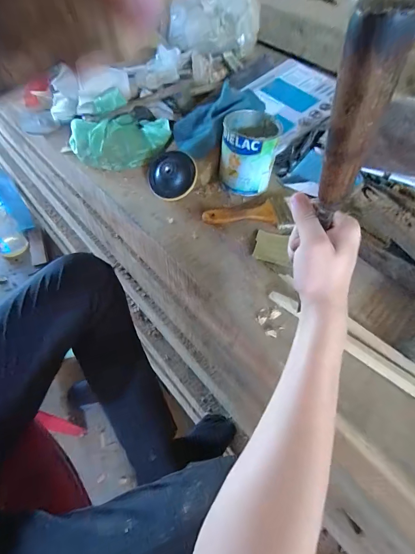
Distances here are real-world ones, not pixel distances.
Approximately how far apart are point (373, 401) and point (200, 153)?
1.548ft

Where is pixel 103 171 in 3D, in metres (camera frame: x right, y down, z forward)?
(-0.206, -0.208, 0.582)

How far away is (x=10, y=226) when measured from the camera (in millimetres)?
1160

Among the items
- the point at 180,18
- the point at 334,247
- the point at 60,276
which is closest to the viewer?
the point at 334,247

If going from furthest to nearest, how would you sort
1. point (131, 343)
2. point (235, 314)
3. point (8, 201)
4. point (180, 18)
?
1. point (8, 201)
2. point (180, 18)
3. point (131, 343)
4. point (235, 314)

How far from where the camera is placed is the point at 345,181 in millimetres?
223

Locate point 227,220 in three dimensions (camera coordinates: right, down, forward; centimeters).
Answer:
(3.4, -9.7, 50.5)

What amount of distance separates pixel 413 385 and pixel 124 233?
0.527 metres

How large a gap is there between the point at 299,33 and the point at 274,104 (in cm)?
70.8

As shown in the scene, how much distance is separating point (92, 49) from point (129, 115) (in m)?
0.520

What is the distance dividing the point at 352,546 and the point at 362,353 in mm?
389

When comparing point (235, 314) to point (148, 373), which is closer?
point (235, 314)

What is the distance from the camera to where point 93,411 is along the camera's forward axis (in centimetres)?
87.5

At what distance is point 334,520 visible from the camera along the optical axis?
0.493m

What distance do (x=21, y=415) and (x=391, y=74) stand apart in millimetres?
595

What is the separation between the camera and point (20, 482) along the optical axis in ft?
1.432

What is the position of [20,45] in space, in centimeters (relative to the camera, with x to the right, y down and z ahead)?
(-9.3, -11.5, 14.8)

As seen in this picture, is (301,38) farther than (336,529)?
Yes

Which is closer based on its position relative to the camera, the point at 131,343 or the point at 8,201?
the point at 131,343

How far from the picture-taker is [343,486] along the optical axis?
0.411 metres

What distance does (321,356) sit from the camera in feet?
0.819

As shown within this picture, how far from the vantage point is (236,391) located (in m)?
0.547

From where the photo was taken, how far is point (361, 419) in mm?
331
